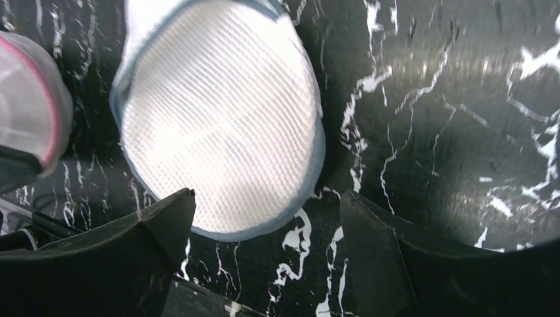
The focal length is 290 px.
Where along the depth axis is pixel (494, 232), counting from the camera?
Somewhere near 16.1 cm.
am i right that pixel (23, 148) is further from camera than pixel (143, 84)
Yep
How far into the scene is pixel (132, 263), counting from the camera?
It's 8.5 cm away.
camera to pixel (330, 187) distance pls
The camera is 20.5 cm from pixel (330, 187).
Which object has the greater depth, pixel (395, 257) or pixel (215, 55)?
Pixel (215, 55) is the more distant one.
